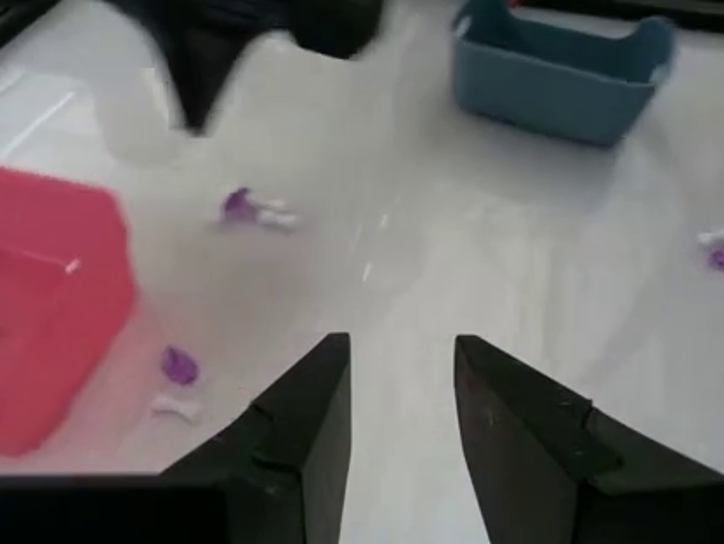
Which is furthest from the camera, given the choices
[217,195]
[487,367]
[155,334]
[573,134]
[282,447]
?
[573,134]

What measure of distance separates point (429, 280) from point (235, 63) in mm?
163

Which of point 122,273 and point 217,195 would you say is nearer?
point 122,273

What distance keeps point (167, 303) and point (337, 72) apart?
0.822ft

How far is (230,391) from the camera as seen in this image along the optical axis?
0.286 m

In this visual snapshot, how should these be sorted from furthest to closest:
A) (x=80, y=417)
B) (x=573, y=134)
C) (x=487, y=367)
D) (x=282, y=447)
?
(x=573, y=134) → (x=80, y=417) → (x=487, y=367) → (x=282, y=447)

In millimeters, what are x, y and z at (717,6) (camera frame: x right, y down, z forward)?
(333, -249, 521)

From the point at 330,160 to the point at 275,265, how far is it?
3.91 inches

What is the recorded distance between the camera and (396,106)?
436mm

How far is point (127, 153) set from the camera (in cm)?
39.6

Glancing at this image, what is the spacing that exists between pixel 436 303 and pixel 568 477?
0.856 feet

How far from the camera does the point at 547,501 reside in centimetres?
6.8

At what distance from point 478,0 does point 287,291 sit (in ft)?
0.925

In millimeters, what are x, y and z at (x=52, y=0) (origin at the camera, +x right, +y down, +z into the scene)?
(-294, -257, 519)

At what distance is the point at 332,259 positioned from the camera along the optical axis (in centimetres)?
34.1

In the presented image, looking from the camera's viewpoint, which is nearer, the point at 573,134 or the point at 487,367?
the point at 487,367

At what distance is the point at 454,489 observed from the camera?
260mm

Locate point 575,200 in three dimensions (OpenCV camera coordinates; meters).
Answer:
(0.143, -0.048, 0.377)

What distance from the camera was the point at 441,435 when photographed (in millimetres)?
275

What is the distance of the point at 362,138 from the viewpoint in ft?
1.351

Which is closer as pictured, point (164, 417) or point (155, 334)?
point (164, 417)

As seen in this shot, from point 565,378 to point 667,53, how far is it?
0.830ft

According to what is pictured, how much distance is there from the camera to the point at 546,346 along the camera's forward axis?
307mm
